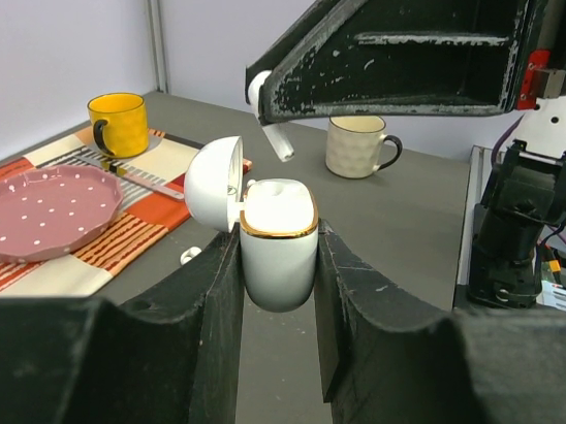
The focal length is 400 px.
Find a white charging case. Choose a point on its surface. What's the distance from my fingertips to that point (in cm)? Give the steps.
Where the fingertips would meet: at (279, 230), depth ≈ 14.9 cm
White charging case: at (275, 213), depth ≈ 11.4 cm
Ahead = object depth - fingertip depth = 11.4 - 14.9 = -3.5 cm
Right of the fingertips ≈ -0.1 cm
Down from the fingertips ≈ -0.9 cm
Distance = √(ahead² + right² + down²) = √((-3.5)² + (-0.1)² + (-0.9)²) = 3.6 cm
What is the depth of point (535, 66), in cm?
12.7
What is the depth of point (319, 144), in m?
0.75
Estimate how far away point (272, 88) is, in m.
0.12
